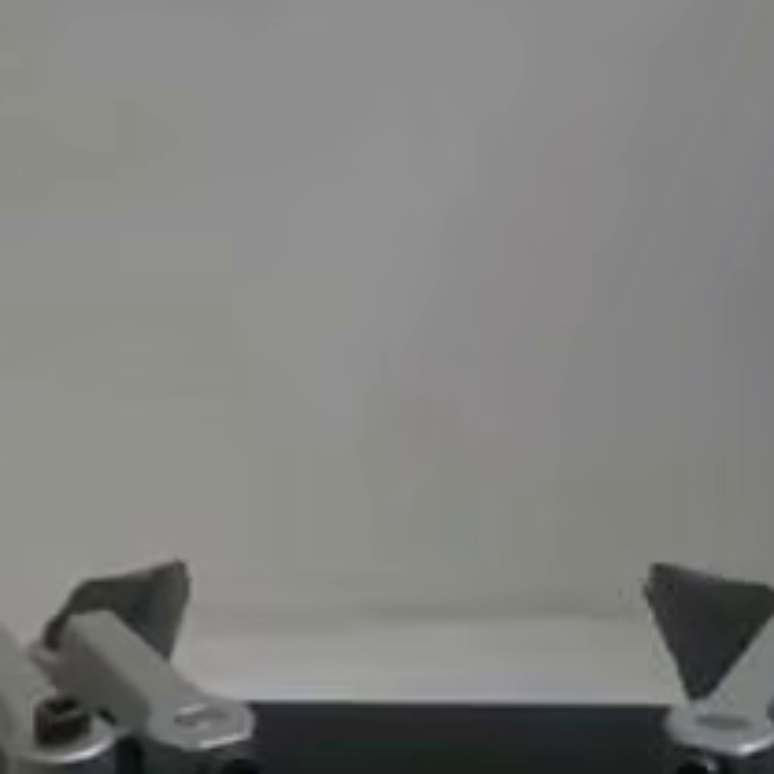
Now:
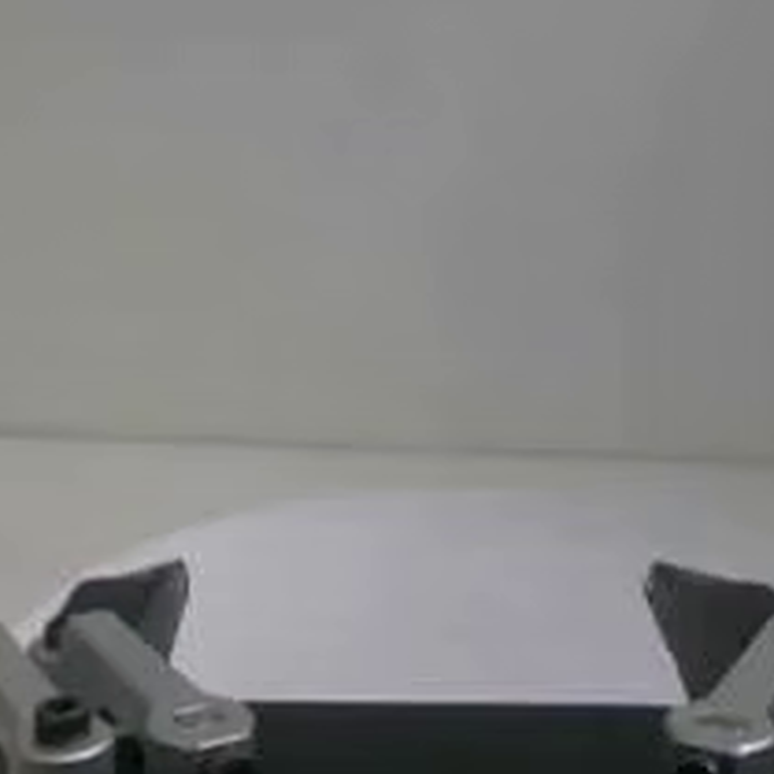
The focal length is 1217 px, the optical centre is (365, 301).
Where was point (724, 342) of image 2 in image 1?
[623, 483]
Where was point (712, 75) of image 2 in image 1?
[582, 223]
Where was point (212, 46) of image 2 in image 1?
[90, 231]
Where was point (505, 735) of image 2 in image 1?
on the gripper
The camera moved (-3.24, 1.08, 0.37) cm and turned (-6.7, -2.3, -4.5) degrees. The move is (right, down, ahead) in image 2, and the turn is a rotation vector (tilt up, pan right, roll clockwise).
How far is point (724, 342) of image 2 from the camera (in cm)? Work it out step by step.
Match in image 1: (623, 483)
Lens distortion: small
Without the rotation = (623, 483) rotated by (6.7, 2.3, 4.5) degrees = (662, 362)
Shift in x = 662 - 724 = -62 px
Pixels from centre = 662 - 365 = 297 px
Depth = (focal length * move right - pixels from centre * move ahead) / shift = (1217 * (-3.24) - 297 * 0.37) / (-62) = (-3943.08 - 109.89) / (-62) = -4052.97 / (-62) = 65.4 cm
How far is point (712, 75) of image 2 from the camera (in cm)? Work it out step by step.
Match in image 1: (582, 223)
Lens distortion: small
Without the rotation = (582, 223) rotated by (6.7, 2.3, 4.5) degrees = (647, 97)
Shift in x = 647 - 712 = -65 px
Pixels from centre = 647 - 365 = 282 px
Depth = (focal length * move right - pixels from centre * move ahead) / shift = (1217 * (-3.24) - 282 * 0.37) / (-65) = (-3943.08 - 104.34) / (-65) = -4047.42 / (-65) = 62.3 cm
